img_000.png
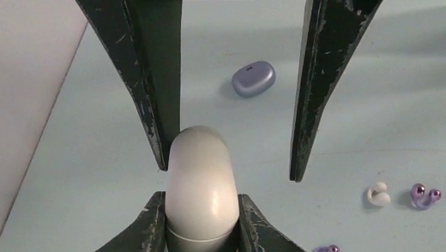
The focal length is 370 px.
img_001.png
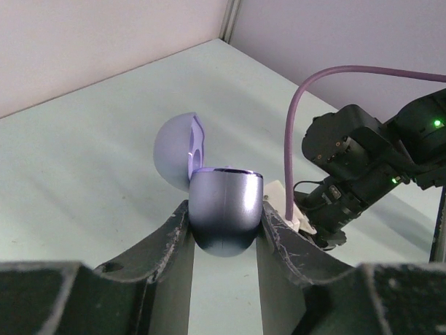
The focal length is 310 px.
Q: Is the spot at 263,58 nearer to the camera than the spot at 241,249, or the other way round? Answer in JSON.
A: {"value": "spot at 241,249"}
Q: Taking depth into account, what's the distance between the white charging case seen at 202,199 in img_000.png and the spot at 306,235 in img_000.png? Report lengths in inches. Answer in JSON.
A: {"value_in": 13.3}
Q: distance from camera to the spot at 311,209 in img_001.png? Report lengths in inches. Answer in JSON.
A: {"value_in": 14.6}
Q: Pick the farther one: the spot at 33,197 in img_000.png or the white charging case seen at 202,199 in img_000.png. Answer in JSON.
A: {"value": "spot at 33,197 in img_000.png"}
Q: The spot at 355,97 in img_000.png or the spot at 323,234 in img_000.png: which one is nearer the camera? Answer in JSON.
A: {"value": "spot at 323,234 in img_000.png"}
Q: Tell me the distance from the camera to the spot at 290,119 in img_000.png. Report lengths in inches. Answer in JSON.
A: {"value_in": 20.1}
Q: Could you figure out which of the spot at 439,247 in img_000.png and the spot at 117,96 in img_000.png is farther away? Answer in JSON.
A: {"value": "spot at 117,96 in img_000.png"}
